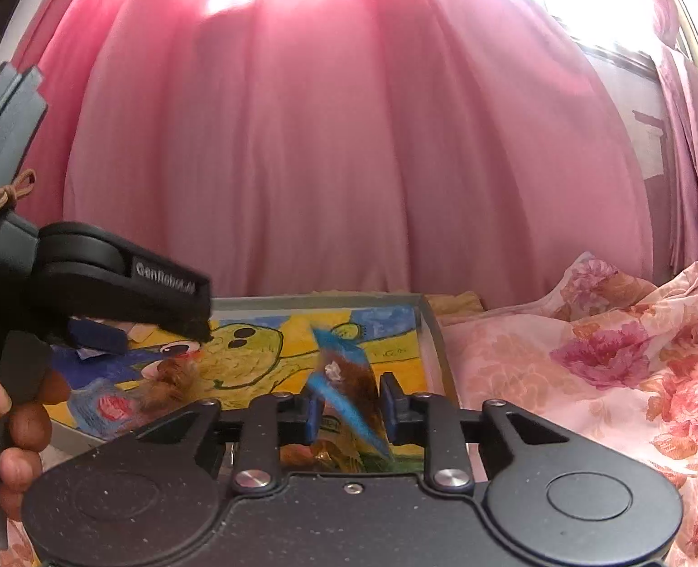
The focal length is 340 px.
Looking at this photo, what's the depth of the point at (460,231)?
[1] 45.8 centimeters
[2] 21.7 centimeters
[1]
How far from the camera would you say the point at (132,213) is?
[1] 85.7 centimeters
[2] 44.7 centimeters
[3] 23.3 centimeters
[2]
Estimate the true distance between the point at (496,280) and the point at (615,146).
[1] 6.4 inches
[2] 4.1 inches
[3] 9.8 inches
[3]
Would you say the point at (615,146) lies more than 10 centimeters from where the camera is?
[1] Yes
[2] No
[1]
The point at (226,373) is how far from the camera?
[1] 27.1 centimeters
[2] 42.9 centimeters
[1]
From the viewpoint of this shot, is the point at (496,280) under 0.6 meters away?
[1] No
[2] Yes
[2]
